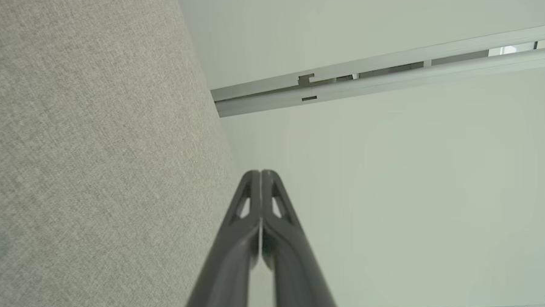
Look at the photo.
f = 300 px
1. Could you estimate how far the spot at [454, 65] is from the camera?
0.638 m
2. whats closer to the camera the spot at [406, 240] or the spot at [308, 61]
The spot at [308, 61]
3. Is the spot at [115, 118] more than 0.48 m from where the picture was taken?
No
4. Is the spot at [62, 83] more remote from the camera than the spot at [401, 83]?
No
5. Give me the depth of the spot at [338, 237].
0.929 m
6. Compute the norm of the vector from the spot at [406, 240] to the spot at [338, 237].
0.199 m
